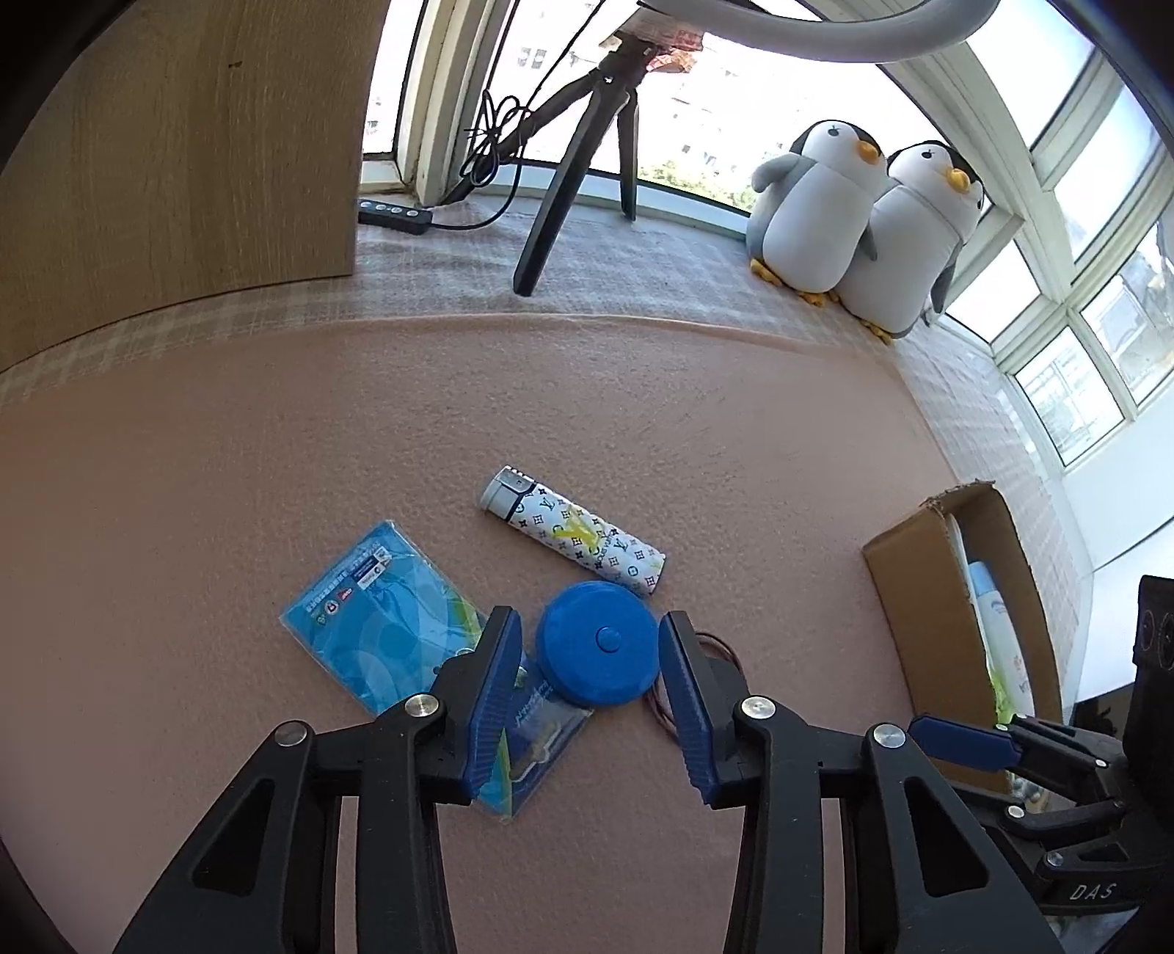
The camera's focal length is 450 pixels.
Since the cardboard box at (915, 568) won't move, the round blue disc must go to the right in the image to meet it.
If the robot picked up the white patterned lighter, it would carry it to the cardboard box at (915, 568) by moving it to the right in the frame.
